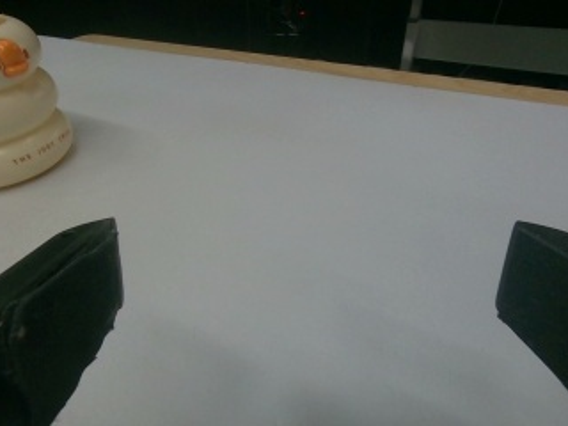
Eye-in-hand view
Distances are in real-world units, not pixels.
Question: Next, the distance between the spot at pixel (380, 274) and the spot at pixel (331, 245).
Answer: About 32 millimetres.

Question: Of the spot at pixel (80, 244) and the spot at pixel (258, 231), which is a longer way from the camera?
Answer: The spot at pixel (258, 231).

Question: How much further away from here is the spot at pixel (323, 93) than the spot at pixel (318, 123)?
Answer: About 52 millimetres.

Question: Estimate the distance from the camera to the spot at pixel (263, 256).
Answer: About 214 millimetres.

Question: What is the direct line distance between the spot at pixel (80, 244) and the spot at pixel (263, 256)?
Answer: About 145 millimetres.

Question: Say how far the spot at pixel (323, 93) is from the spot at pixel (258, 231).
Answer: About 216 millimetres.

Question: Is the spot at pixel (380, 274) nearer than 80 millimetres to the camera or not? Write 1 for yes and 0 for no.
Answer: 0

